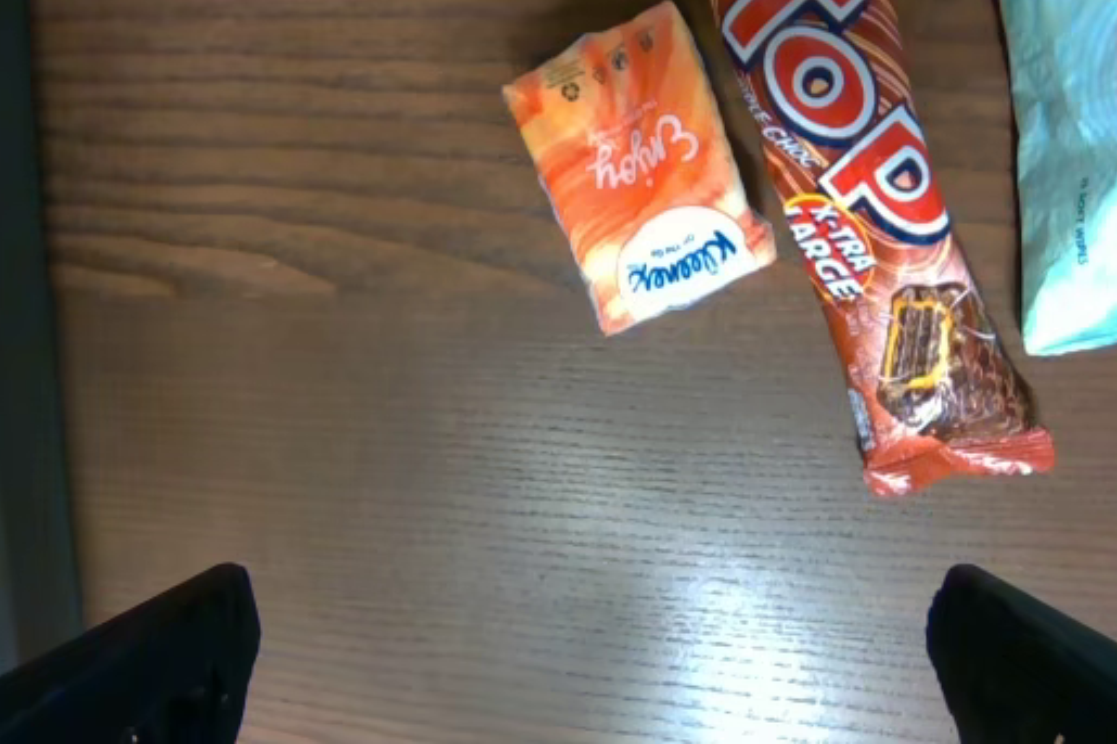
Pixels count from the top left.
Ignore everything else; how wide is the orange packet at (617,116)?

In reality, the orange packet at (617,116) is 4.7 cm wide.

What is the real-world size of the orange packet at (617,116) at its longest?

Physically, the orange packet at (617,116) is about 7.4 cm in length.

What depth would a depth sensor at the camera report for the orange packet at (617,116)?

The orange packet at (617,116) appears at a camera distance of 18.3 cm.

